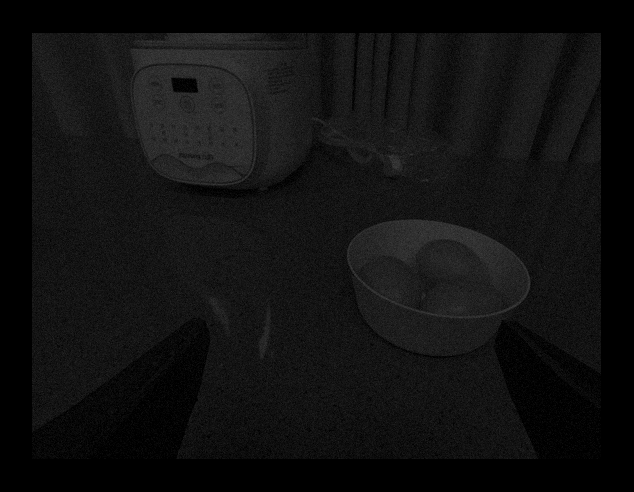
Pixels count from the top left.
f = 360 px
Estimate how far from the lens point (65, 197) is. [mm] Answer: 450
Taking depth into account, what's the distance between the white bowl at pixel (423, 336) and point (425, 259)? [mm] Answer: 75
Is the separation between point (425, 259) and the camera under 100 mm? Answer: Nope.
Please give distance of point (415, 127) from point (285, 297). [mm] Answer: 464
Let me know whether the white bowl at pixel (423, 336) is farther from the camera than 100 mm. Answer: Yep.
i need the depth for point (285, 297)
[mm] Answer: 277
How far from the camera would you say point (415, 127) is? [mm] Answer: 614
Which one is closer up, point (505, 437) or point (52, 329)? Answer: point (505, 437)
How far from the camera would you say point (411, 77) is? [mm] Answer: 575
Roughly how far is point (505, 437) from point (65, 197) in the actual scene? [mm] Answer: 525
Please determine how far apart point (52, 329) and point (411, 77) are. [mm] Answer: 582
